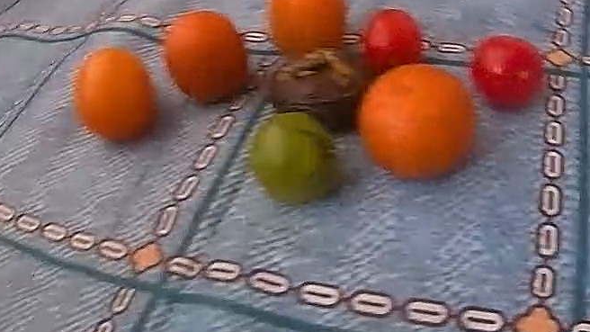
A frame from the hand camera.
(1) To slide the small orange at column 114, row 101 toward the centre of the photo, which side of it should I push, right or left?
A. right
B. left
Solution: B.
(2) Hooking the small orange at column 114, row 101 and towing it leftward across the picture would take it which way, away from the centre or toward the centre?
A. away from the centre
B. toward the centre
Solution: A.
